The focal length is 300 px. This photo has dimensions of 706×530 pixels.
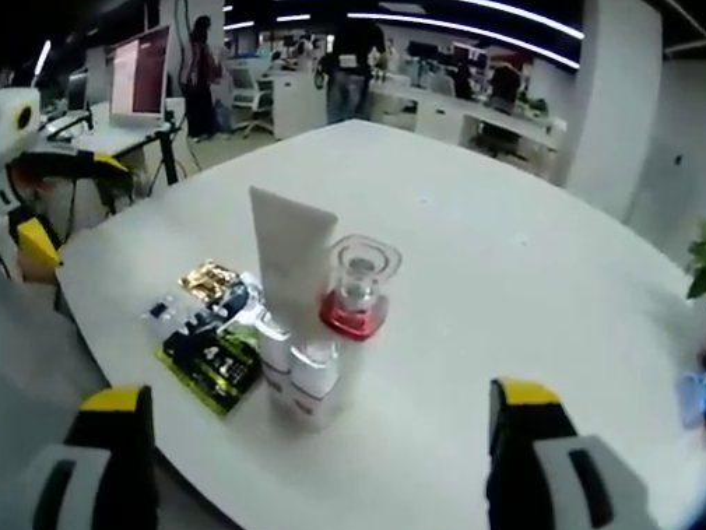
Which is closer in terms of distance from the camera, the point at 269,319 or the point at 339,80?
the point at 269,319

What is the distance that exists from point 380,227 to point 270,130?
3.229 meters

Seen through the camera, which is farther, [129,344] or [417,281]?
[417,281]

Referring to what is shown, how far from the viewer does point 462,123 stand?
6.556 feet

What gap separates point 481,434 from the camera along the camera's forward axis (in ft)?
0.765

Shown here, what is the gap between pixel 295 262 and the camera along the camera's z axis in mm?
173

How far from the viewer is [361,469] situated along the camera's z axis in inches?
8.05

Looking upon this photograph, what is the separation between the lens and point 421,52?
144.84 inches

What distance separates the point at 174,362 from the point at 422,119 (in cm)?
238.0

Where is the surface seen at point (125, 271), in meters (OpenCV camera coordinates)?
(-0.331, 0.013, 0.338)

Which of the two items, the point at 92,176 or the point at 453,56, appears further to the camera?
the point at 453,56

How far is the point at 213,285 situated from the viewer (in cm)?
34.4

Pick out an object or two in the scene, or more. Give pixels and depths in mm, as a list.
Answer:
- red collar (355,297): 166 mm
- white table (505,271): 431 mm
- tall white tube (291,269): 176 mm
- small white bottle (312,381): 173 mm

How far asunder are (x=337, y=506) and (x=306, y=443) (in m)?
0.064

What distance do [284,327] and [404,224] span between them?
0.369m

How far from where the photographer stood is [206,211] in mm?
478

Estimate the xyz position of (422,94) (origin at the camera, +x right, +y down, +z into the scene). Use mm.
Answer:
(705, -1604, 2414)

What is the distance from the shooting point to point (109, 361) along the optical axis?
231 mm
